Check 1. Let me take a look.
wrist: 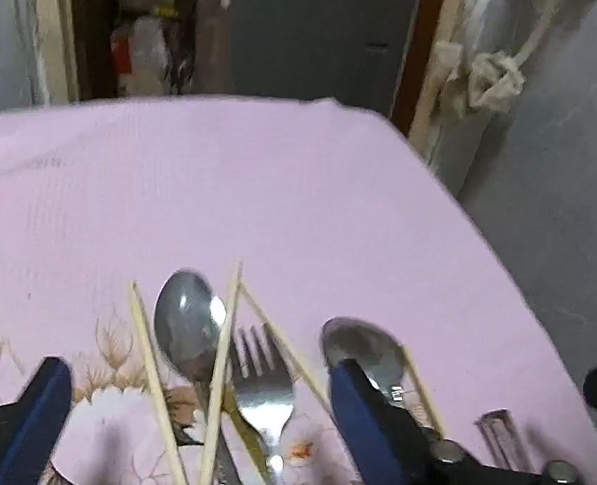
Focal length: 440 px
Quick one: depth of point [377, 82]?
About 1181 mm.
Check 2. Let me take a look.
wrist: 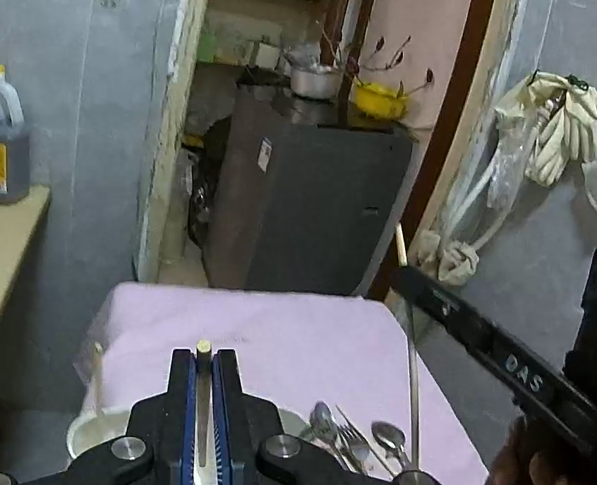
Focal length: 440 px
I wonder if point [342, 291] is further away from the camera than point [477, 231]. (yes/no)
yes
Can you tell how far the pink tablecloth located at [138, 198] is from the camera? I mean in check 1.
Approximately 264 mm.
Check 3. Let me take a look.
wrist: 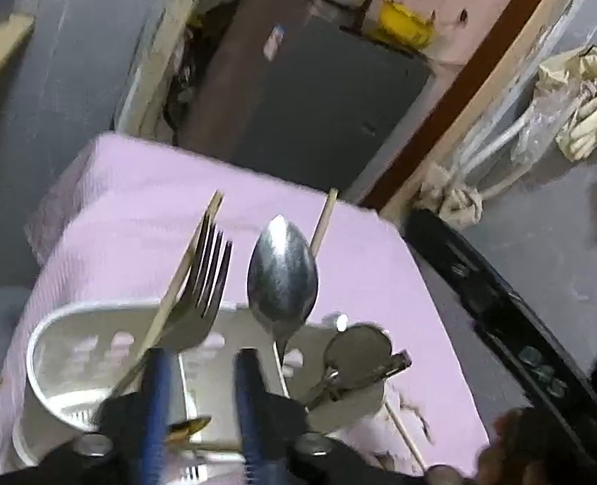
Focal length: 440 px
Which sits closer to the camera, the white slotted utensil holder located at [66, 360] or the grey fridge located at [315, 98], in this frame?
That's the white slotted utensil holder.
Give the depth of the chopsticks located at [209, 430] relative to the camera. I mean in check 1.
Close to 165 mm.
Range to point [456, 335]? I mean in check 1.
It's about 242 mm away.
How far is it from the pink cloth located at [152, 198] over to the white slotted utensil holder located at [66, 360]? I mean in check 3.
The distance is about 246 mm.
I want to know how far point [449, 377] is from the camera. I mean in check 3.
It's roughly 512 mm from the lens.
